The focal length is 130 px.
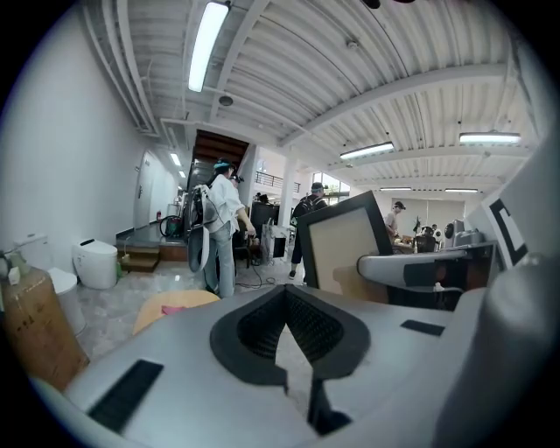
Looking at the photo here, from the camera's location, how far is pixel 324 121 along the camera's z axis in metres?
1.818

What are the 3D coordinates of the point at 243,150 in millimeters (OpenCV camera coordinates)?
(-1005, -1825, 3119)

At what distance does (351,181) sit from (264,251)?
4304 millimetres

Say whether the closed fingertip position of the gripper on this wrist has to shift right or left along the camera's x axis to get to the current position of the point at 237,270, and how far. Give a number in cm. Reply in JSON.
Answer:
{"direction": "left", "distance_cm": 77.9}

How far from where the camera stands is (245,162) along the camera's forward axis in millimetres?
3378

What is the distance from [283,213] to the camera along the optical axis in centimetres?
319.9

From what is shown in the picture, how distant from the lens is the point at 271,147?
111.54 inches

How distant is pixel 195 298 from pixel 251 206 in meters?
2.366

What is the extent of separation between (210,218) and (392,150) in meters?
3.818

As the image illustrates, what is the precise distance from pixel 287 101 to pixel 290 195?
6.589ft

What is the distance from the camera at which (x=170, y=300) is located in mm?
578

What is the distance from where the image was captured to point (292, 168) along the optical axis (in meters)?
3.216

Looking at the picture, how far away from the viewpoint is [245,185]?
3.150 meters

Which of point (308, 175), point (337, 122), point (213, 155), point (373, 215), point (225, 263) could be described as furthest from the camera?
point (308, 175)

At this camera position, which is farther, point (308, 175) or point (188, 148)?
point (308, 175)

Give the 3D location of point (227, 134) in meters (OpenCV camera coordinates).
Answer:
(-1.132, -1.808, 2.341)

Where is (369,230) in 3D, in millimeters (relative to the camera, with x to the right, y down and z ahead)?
(104, 11, 141)

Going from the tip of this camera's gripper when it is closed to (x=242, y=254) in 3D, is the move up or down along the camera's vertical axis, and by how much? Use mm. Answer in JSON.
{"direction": "down", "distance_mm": 656}

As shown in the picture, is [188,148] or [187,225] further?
[188,148]

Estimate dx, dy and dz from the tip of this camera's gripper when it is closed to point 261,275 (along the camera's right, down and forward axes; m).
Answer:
(-0.362, 0.850, 1.981)

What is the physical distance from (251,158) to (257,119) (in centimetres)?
100.8

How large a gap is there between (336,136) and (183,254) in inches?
150.41

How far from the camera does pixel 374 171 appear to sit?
3.757m

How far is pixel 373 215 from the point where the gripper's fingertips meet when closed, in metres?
0.122

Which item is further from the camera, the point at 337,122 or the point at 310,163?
the point at 310,163

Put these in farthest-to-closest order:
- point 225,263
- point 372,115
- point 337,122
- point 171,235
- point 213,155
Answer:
point 213,155
point 171,235
point 337,122
point 372,115
point 225,263

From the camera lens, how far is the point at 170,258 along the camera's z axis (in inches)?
75.45
